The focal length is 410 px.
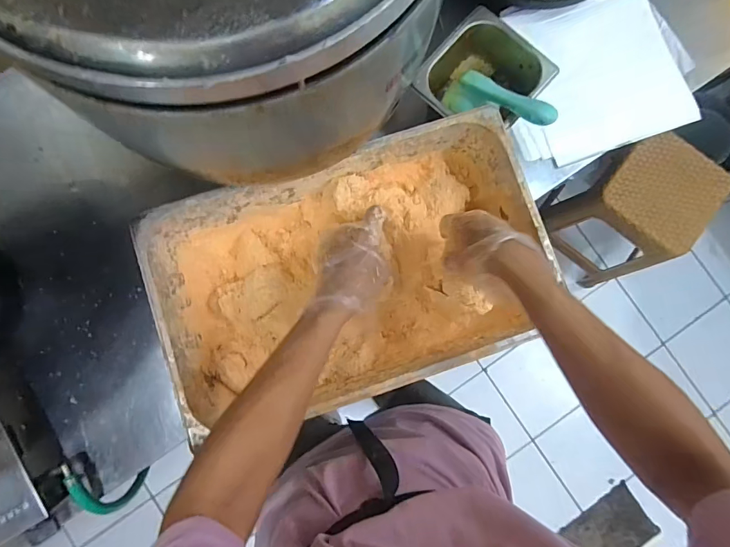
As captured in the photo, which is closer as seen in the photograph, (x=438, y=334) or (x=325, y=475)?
(x=325, y=475)

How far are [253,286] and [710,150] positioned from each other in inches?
62.47

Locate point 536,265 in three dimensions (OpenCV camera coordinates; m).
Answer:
(0.173, -0.008, 0.416)

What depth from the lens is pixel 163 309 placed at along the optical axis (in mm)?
546

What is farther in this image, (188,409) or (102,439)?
(102,439)

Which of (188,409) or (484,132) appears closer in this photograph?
(188,409)

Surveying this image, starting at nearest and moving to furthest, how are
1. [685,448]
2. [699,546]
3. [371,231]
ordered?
[699,546], [685,448], [371,231]

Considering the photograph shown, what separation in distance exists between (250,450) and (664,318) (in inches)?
69.64

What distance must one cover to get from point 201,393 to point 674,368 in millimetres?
1774

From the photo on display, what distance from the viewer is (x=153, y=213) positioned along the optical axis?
0.557 meters

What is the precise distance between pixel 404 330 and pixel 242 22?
1.609 ft

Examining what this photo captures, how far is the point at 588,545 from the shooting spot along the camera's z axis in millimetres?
1529

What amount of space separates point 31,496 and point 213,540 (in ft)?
1.543

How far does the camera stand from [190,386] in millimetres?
545

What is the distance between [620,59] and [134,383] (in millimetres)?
1040

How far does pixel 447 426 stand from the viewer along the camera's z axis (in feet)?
1.811

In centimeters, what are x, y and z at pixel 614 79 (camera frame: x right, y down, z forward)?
(47.1, -36.7, 78.2)

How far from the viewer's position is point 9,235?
0.668 meters

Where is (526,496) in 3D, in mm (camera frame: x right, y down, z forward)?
(609, 842, 1562)

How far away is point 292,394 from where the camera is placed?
406mm

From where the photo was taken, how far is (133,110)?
0.339 metres

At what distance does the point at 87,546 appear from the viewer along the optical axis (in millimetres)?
1580

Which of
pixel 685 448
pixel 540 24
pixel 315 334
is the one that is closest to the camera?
pixel 685 448
